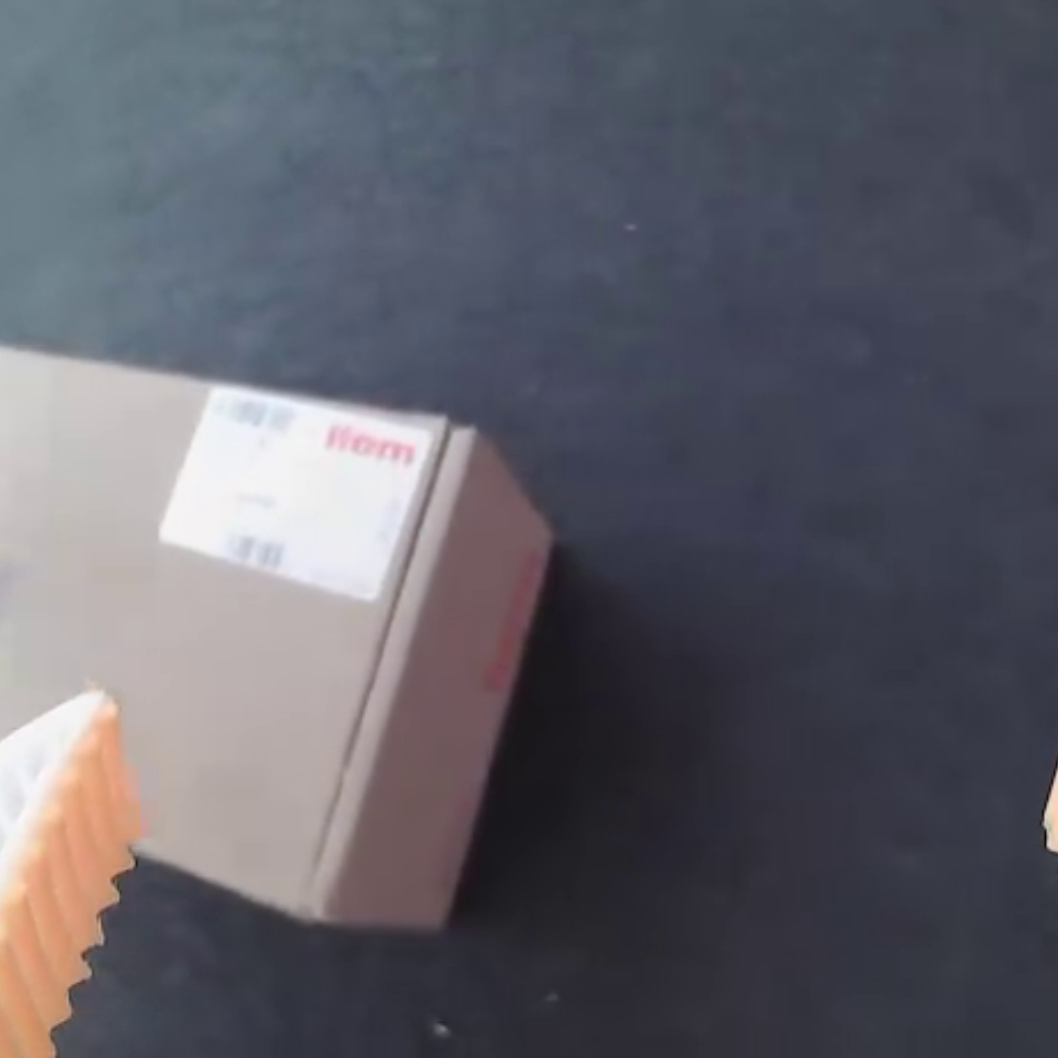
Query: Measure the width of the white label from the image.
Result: 0.047 m
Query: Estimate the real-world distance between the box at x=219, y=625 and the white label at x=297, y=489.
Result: 0.040 m
